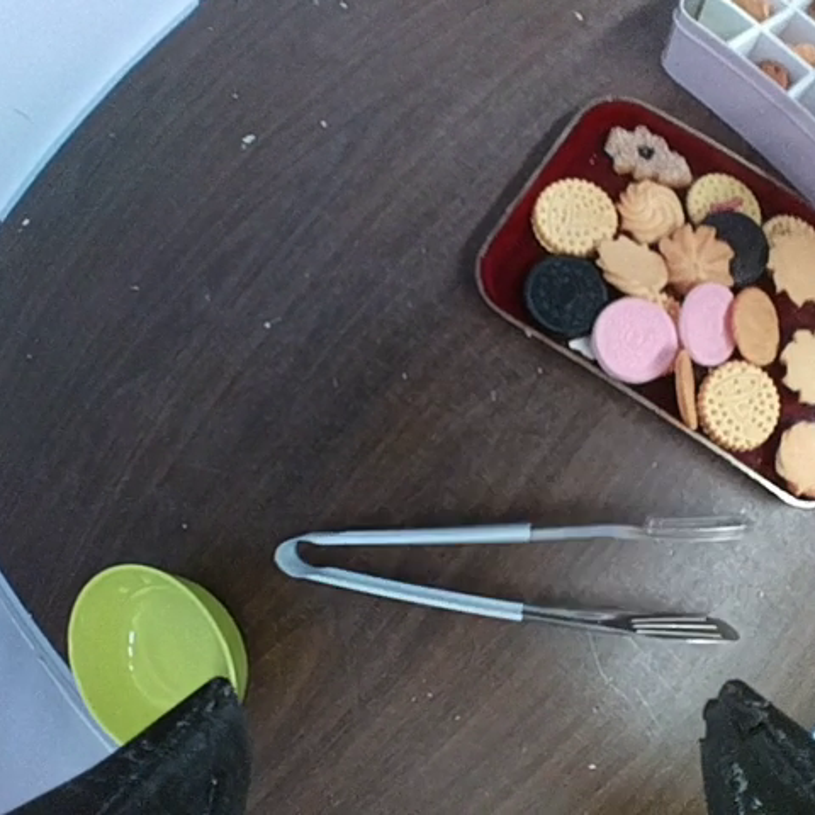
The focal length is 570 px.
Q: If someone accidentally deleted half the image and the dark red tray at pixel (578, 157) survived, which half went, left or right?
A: left
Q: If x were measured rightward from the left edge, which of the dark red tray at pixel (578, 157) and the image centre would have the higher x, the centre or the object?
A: the object
